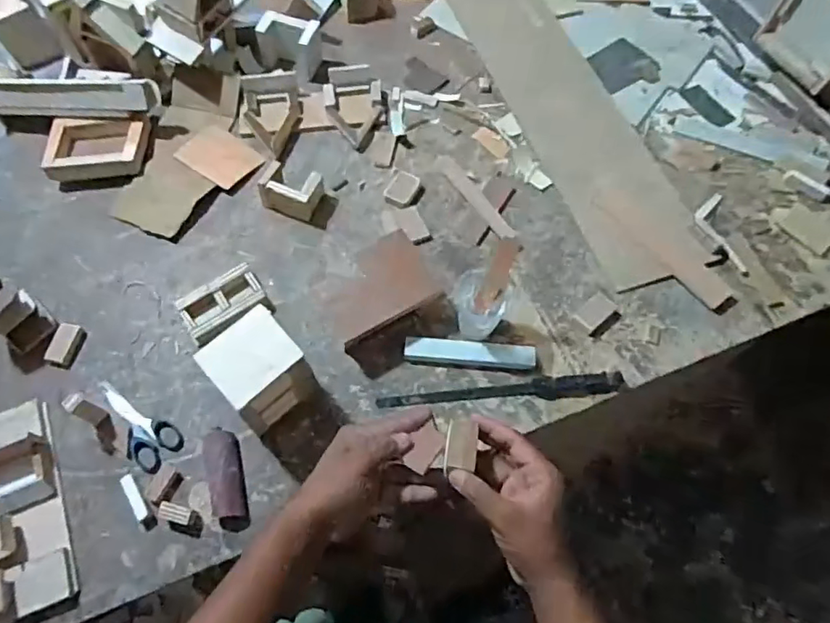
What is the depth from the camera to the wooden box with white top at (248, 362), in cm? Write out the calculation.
Opposite edges: (226, 328), (290, 410)
Physical size across the view: about 12.4 cm
Size in the image = sqrt((290 - 226)^2 + (410 - 328)^2) = 104 px
Focal length: about 560 px
Depth = focal length * physical size / size in the image = 560 * 12.4 / 104 = 66.8 cm
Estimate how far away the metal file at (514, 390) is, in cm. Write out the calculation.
Opposite edges: (376, 401), (624, 382)
Physical size across the view: about 31.7 cm
Size in the image = sqrt((624 - 376)^2 + (401 - 382)^2) = 249 px
Depth = focal length * physical size / size in the image = 560 * 31.7 / 249 = 71.3 cm
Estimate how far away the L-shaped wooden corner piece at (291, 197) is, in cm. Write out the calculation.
Opposite edges: (260, 177), (320, 201)
Physical size across the view: about 9.6 cm
Size in the image = sqrt((320 - 260)^2 + (201 - 177)^2) = 65 px
Depth = focal length * physical size / size in the image = 560 * 9.6 / 65 = 82.7 cm
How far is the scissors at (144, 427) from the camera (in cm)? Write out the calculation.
Opposite edges: (100, 383), (182, 448)
Physical size across the view: about 13.4 cm
Size in the image = sqrt((182 - 100)^2 + (448 - 383)^2) = 105 px
Depth = focal length * physical size / size in the image = 560 * 13.4 / 105 = 71.5 cm
